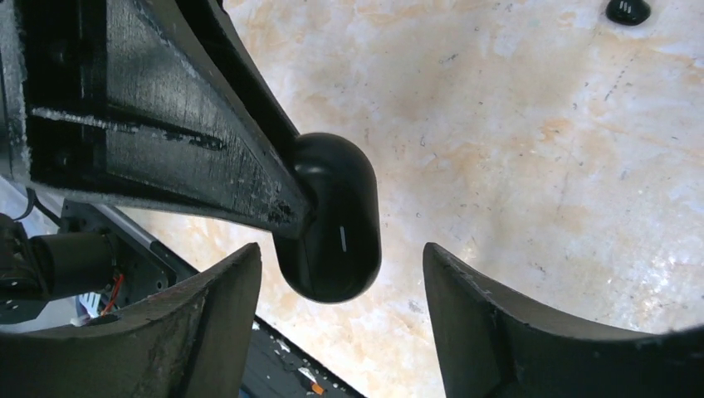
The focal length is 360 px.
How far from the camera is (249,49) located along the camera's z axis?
11.41 inches

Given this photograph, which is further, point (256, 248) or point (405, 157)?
point (405, 157)

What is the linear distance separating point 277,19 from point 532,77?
0.19m

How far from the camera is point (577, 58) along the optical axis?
0.612 ft

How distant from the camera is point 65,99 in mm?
100

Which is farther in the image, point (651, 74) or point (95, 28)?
point (651, 74)

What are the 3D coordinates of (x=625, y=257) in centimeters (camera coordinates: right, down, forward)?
(13.9, 2.8, 18.0)

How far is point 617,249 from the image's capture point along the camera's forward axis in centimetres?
18.2

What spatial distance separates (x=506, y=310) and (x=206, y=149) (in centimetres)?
9.1

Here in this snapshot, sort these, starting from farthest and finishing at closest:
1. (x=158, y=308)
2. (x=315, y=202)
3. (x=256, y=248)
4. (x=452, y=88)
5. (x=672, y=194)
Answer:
(x=452, y=88)
(x=672, y=194)
(x=256, y=248)
(x=315, y=202)
(x=158, y=308)

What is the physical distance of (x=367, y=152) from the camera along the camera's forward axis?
9.63 inches

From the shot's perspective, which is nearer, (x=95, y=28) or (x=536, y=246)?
(x=95, y=28)

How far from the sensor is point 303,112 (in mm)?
268

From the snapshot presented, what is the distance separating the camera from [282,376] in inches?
11.17

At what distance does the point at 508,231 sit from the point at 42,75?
21.0 centimetres

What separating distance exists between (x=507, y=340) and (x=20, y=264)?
363mm

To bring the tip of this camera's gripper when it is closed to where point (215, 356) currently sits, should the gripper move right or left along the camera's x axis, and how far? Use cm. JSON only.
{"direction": "left", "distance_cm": 3.3}

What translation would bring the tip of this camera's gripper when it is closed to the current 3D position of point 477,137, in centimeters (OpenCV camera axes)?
(7.8, -5.8, 6.2)

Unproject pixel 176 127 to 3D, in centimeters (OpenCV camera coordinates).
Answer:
(-5.1, -2.2, 10.3)

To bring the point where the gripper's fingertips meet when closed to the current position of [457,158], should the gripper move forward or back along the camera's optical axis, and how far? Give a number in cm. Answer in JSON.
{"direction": "forward", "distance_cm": 6.8}

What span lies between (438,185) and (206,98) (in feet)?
0.52

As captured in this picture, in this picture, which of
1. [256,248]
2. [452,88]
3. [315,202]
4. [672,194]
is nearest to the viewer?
[315,202]

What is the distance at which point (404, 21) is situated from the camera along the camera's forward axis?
229 mm

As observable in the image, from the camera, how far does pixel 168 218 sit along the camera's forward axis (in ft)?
1.13

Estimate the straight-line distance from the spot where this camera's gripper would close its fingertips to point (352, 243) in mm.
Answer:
26

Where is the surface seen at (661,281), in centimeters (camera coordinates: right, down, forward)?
(15.1, 3.9, 17.4)

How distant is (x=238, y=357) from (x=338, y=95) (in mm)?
187
